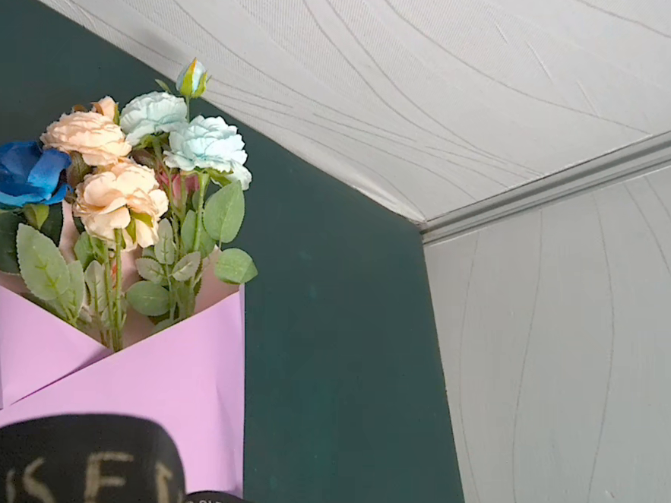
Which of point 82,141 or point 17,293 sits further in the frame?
point 82,141

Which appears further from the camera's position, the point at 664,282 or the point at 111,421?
the point at 664,282

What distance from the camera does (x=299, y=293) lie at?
60.1 centimetres

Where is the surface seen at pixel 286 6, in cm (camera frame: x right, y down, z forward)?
(-5.1, -21.6, 49.2)

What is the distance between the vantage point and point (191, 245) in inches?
16.82

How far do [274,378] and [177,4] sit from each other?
35.6cm

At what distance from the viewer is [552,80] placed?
2.108 feet

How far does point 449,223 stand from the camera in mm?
896

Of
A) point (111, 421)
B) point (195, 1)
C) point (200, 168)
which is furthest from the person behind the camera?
point (195, 1)

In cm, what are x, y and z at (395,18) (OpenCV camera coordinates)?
(4.8, -20.8, 52.8)

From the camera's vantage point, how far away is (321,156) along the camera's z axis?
2.320 ft

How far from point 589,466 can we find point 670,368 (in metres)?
0.145

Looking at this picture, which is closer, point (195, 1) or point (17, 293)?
point (17, 293)

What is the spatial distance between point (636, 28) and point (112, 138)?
0.504 metres

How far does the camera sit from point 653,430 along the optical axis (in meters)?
0.741

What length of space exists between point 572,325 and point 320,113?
44.1 cm

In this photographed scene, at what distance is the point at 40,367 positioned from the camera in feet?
1.000

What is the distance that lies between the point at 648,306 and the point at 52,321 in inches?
28.62

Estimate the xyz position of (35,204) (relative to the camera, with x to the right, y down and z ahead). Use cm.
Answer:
(-21.2, -3.3, 32.1)

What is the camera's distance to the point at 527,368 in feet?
2.672

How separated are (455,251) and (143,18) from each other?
1.967 feet

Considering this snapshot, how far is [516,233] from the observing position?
2.845 ft

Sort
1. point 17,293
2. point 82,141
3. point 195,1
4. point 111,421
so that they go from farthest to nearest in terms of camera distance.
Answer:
point 195,1, point 82,141, point 17,293, point 111,421
